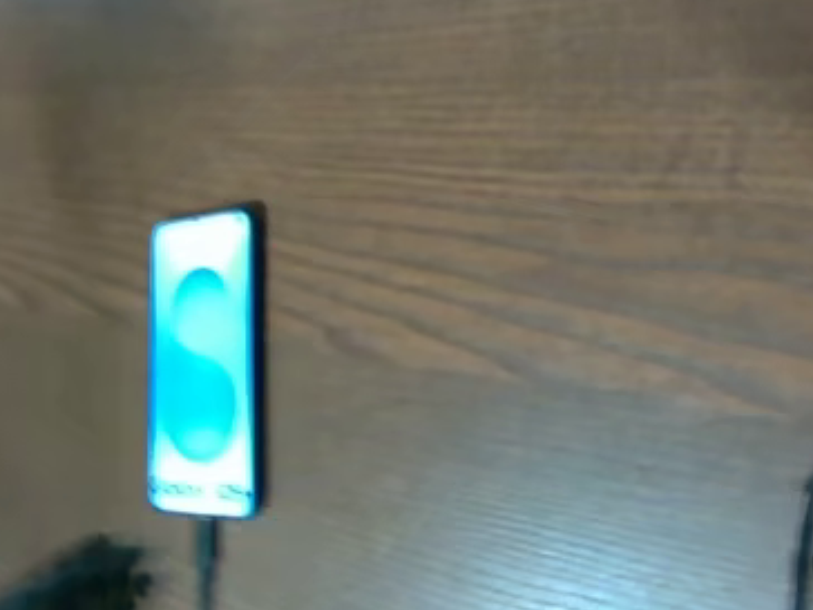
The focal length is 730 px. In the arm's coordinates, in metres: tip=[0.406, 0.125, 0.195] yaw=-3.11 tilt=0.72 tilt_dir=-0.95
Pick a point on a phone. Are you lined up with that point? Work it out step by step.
Phone: pixel (211, 246)
Going straight down, the gripper lands at: (684, 476)
Error right in the image: about -0.236 m
Error up in the image: about 0.111 m
Image right, in the arm's axes = (cos(yaw), sin(yaw)) = (cos(-3.11), sin(-3.11)) = (-1.000, -0.032)
Image up, in the arm's axes = (-sin(yaw), cos(yaw)) = (0.032, -1.000)
Move = error right * image right + error up * image up = -0.236 * (-1.000, -0.032) + 0.111 * (0.032, -1.000) = (0.240, -0.103) m
Target = tip + move = (0.406, 0.125) + (0.240, -0.103) = (0.646, 0.022) m
Length of the move = sqrt(0.240^2 + (-0.103)^2) = 0.261 m
Lined up (within 0.02 m)? 0.261 >= 0.02, so no
